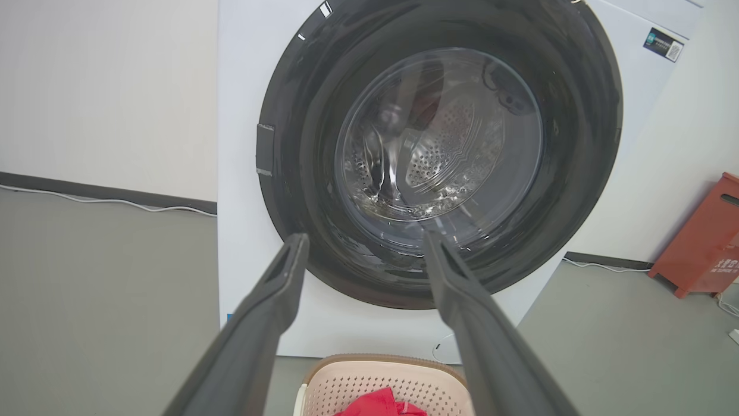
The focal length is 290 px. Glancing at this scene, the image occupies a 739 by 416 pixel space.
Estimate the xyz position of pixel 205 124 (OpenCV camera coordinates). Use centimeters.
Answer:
(-43.3, -22.1, 74.9)

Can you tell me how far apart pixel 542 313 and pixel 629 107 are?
1.986ft

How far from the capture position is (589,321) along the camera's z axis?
0.802 m

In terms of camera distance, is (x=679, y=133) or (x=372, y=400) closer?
(x=372, y=400)

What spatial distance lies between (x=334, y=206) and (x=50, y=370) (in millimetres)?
552

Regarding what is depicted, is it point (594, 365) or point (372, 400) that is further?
point (594, 365)

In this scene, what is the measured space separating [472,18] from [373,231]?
0.979ft

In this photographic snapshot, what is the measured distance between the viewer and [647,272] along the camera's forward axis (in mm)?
1088

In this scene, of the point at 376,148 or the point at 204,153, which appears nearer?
the point at 376,148

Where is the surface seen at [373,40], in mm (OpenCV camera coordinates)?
(4, -185, 314)

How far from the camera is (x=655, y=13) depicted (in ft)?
1.104

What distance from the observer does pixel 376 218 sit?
44.7 cm

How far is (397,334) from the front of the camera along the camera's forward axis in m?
0.553

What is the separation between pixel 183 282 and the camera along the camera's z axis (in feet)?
2.153

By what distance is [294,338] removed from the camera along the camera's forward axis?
539mm

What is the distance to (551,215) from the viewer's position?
1.377 feet

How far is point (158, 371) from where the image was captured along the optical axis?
19.45 inches

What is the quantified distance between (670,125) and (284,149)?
42.76 inches

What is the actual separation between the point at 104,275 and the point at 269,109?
0.615 metres

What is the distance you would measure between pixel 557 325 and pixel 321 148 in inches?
30.88

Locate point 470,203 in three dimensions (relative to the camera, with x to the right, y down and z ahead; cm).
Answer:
(16.1, -0.6, 46.7)
